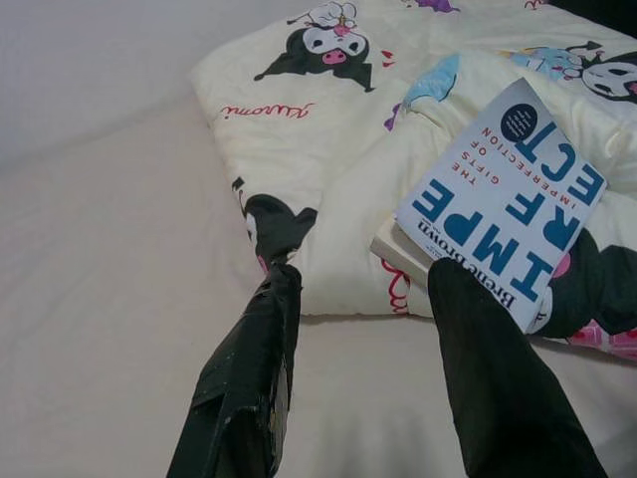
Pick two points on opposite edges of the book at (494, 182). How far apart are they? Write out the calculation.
Physical size ≈ 13.6 cm
Edges: (450, 145), (570, 246)
Size in pixels = √((570 − 450)² + (246 − 145)²) = 157 px
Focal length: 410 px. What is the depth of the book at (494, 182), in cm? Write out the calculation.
Distance = focal length × physical size / size in pixels = 410 × 13.6 / 157 = 35.5 cm
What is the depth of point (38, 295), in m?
0.560
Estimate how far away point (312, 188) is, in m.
0.498
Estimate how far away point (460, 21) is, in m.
0.729
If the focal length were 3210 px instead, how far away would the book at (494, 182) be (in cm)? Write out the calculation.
Distance = focal length × physical size / size in pixels = 3210 × 13.6 / 157 = 278.1 cm
